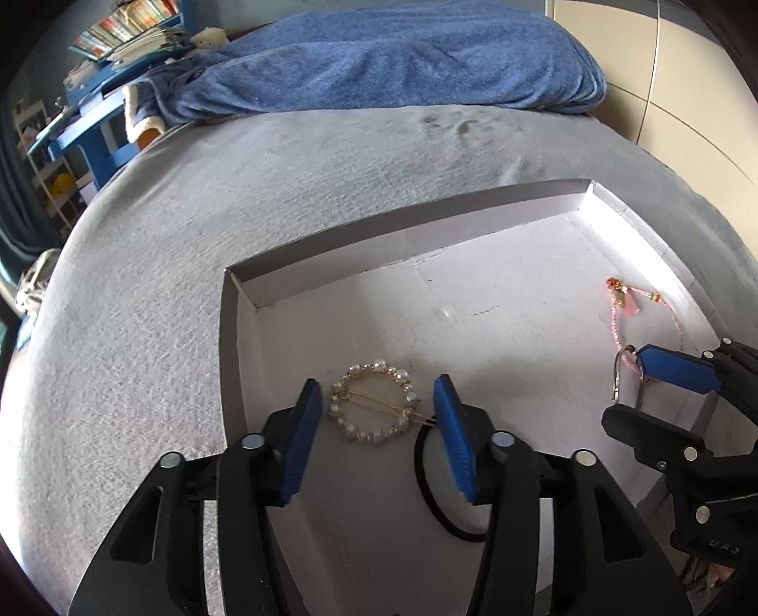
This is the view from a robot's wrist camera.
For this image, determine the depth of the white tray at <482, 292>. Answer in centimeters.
16.6cm

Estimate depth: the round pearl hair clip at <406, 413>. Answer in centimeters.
12.2cm

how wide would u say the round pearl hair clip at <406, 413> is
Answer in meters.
0.039m

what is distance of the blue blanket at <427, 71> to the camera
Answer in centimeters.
52.9cm

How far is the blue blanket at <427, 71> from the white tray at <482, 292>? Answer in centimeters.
68.8cm

